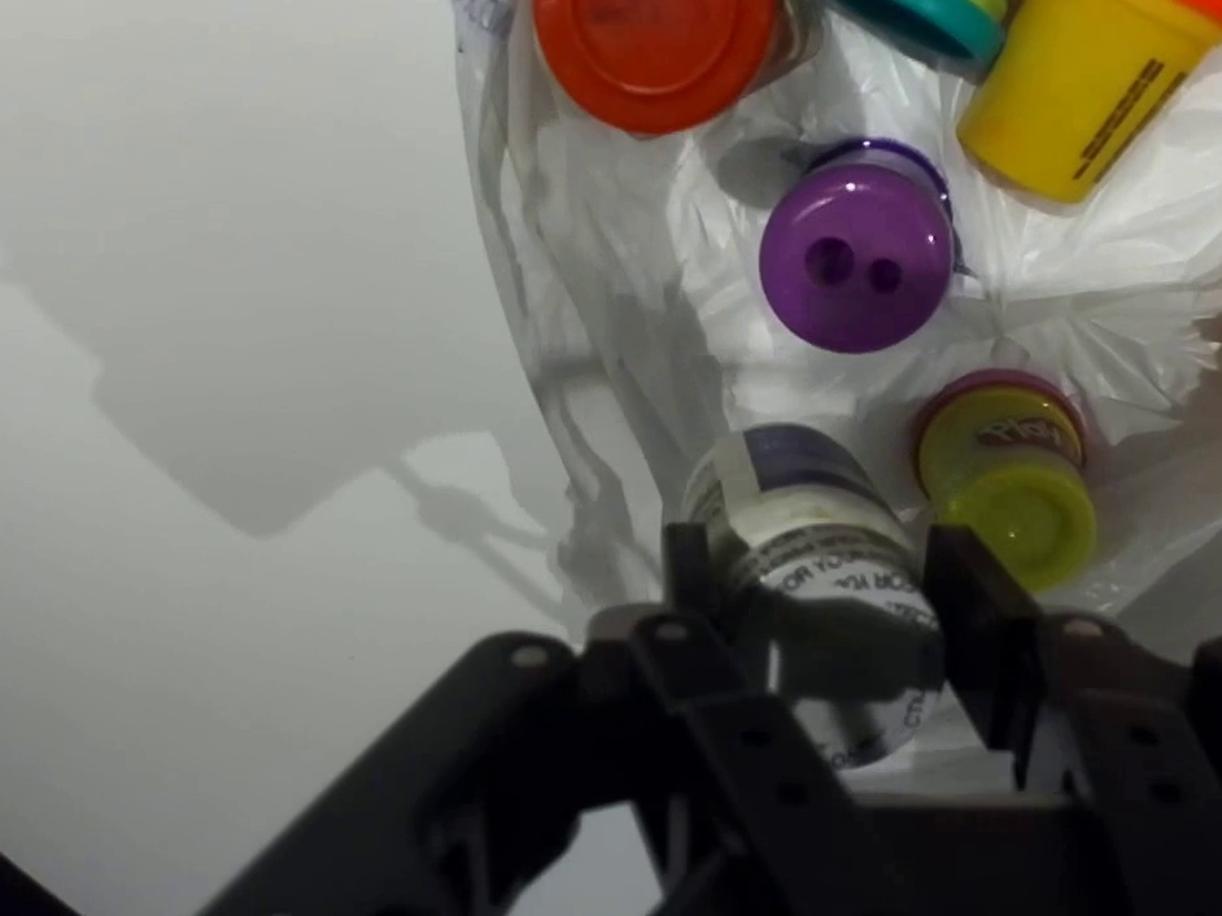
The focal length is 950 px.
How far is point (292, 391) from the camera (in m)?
0.346
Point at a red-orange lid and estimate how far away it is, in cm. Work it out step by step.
Position in the image: (653, 44)
Edges: (544, 58), (766, 58)
Size in the image = 766 - 544 = 222 px
Real size ≈ 4.0 cm
Depth = focal length * real size / size in the image = 950 * 4.0 / 222 = 17.1 cm
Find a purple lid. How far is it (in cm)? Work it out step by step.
Position in the image: (860, 239)
Edges: (800, 180), (922, 325)
Size in the image = sqrt((922 - 800)^2 + (325 - 180)^2) = 189 px
Real size ≈ 4.4 cm
Depth = focal length * real size / size in the image = 950 * 4.4 / 189 = 22.1 cm
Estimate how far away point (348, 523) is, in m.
0.367
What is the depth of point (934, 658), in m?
0.153
